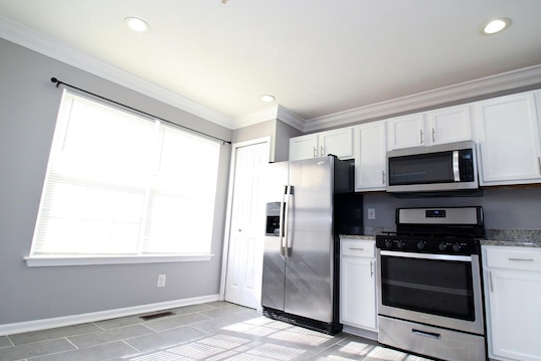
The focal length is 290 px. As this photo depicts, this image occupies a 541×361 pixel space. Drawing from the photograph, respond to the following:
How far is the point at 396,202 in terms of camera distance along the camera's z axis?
10.4ft

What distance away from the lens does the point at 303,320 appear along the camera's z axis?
297 centimetres

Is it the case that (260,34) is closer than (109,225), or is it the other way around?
(260,34)

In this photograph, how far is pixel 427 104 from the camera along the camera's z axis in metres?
3.22

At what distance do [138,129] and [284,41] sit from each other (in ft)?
6.19

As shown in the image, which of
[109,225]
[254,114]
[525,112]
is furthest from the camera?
[254,114]

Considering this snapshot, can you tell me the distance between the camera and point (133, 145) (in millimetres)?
3271

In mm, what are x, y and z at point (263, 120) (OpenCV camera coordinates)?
(-82, -804, 3922)

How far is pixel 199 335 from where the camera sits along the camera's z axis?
257cm

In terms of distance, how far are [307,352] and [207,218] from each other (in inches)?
83.3

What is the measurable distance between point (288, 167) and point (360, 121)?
1.16 metres

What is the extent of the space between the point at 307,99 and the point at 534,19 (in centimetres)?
205

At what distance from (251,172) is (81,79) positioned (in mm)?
2084

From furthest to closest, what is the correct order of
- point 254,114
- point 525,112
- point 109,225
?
point 254,114 > point 109,225 > point 525,112

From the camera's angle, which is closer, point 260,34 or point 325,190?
point 260,34

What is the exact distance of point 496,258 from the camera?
2132 mm

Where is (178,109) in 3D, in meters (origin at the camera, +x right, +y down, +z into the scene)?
(-1.14, -0.89, 3.69)

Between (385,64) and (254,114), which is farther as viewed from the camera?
(254,114)

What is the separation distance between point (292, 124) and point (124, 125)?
205 centimetres

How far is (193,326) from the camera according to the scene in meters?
2.80

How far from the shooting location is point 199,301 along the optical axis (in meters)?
3.68

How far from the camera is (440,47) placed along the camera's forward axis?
244 cm

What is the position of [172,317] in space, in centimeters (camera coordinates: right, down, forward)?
(-101, 141, 305)
